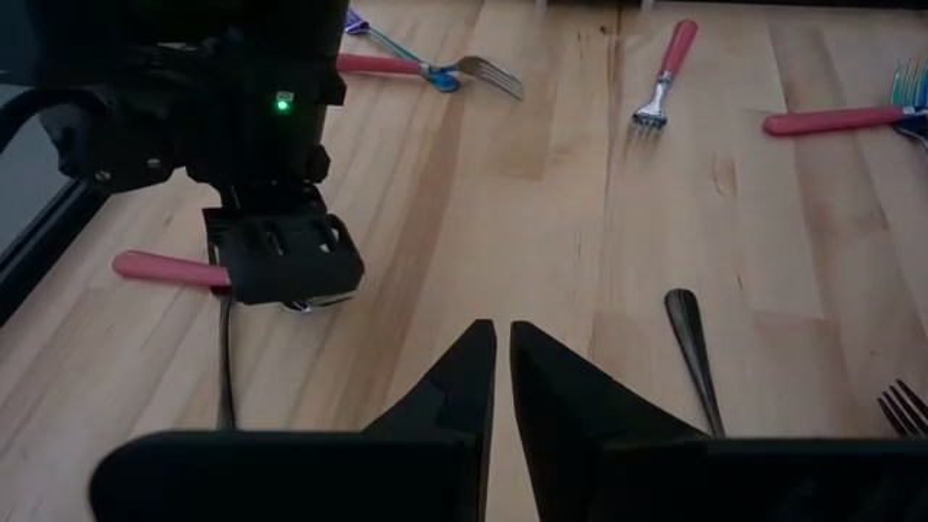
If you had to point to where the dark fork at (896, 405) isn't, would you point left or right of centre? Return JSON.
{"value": "left"}
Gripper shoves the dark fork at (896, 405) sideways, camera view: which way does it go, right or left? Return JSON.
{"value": "right"}
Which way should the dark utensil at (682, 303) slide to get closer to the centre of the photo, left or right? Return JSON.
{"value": "left"}
